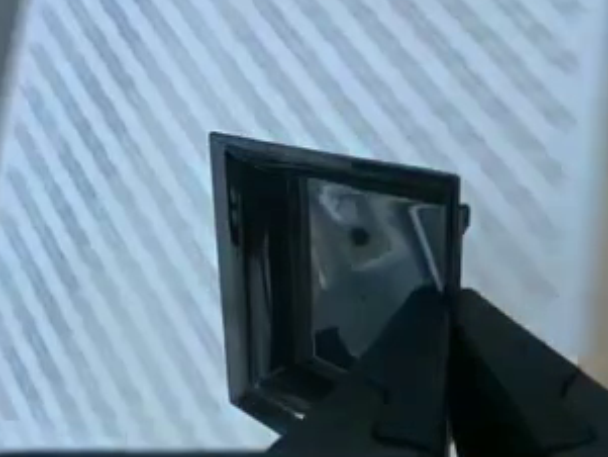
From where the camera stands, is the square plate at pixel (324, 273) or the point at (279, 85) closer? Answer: Going with the square plate at pixel (324, 273).
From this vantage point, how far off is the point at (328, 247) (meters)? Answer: Looks like 0.124 metres.
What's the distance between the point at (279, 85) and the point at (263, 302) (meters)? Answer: Estimated: 0.098 metres.
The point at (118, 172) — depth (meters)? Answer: It's about 0.234 metres away.
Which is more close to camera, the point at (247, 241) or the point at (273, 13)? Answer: The point at (247, 241) is nearer.
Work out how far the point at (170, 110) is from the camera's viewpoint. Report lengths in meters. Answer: I'd estimate 0.228 metres.
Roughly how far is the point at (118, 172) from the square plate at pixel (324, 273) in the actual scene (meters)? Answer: Best guess: 0.130 metres.
